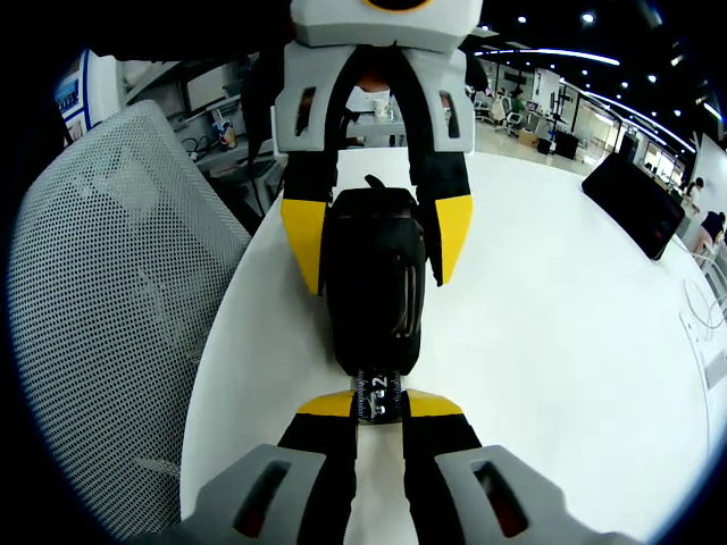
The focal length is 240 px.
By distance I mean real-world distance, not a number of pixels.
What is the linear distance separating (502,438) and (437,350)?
2.77 inches

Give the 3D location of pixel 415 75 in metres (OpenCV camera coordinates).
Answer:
(0.020, -0.094, 0.080)

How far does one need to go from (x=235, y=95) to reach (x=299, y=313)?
3.823 feet

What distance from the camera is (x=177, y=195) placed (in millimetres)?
156

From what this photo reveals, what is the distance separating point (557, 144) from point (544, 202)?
4.508 m

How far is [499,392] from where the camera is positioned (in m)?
0.119

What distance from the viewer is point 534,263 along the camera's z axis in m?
0.190

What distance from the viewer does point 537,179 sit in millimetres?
335

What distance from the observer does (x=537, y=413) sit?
104mm

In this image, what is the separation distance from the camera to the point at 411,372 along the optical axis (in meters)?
0.133

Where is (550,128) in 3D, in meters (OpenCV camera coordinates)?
(3.157, -2.675, 2.766)

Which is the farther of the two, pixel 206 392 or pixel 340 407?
pixel 206 392

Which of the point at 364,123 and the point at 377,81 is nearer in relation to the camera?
the point at 377,81

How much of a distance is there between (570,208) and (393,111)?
0.958 m

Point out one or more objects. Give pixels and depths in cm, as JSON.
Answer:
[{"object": "black ribbed tape measure case", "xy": [373, 278], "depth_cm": 9.5}]

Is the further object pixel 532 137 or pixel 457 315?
pixel 532 137

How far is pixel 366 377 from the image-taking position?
121mm

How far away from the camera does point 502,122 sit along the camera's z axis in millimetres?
3324
